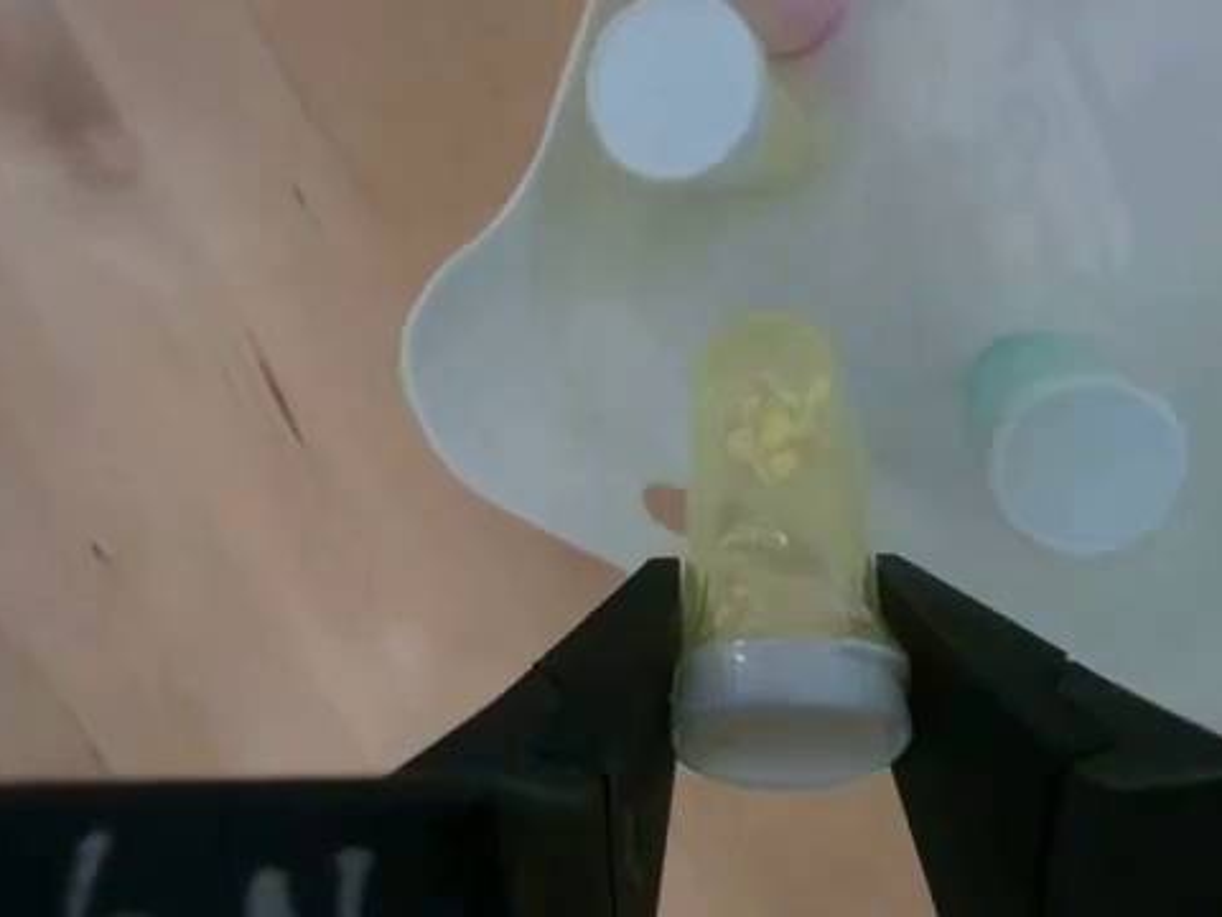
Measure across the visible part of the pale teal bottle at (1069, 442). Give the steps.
True size ≈ 2.6 cm
Edge pixels: (1013, 526), (1114, 376)
Size in pixels = √((1114 − 1013)² + (526 − 376)²) = 181 px
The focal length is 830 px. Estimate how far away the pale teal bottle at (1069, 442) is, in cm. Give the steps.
Distance = focal length × true size ÷ size in pixels = 830 × 2.6 ÷ 181 = 11.9 cm
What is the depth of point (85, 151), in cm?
21.9
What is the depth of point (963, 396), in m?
0.182
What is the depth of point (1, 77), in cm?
21.9
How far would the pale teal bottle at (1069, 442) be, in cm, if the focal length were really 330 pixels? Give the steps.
Distance = focal length × true size ÷ size in pixels = 330 × 2.6 ÷ 181 = 4.7 cm
